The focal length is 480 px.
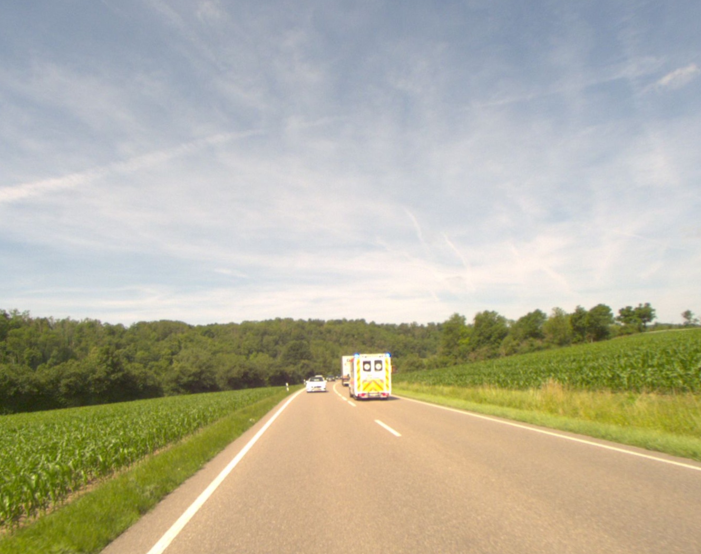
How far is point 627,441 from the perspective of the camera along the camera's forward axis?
9.73m

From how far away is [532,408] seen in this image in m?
18.0

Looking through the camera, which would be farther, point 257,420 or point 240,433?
point 257,420

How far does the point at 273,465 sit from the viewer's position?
8.43 metres

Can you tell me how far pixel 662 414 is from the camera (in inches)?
465

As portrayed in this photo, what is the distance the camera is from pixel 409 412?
63.2 ft

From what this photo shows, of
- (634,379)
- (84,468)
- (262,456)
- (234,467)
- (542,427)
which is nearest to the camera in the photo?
(234,467)

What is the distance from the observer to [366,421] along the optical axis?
51.9 ft

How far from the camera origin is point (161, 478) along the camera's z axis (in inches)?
259

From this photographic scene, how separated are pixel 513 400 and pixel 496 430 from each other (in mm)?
8140

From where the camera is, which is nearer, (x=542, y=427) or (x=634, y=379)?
(x=542, y=427)

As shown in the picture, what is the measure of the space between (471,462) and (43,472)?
890 centimetres

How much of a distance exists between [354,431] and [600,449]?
6051 millimetres

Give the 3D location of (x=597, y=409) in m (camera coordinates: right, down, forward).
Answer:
(6.97, 3.82, 13.94)

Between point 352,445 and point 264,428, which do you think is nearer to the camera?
point 352,445

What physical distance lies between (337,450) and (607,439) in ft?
18.9

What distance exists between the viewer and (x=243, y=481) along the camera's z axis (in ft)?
23.1

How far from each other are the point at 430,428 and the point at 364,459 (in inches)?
209

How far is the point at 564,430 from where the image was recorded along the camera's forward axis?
38.9 ft

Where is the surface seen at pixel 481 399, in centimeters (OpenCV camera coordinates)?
(615, 582, 2290)

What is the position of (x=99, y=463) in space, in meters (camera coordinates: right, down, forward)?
(-5.74, 4.17, 9.87)

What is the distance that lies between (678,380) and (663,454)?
8.50m

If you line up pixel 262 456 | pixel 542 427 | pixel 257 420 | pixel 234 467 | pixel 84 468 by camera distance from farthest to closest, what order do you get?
pixel 257 420
pixel 542 427
pixel 84 468
pixel 262 456
pixel 234 467
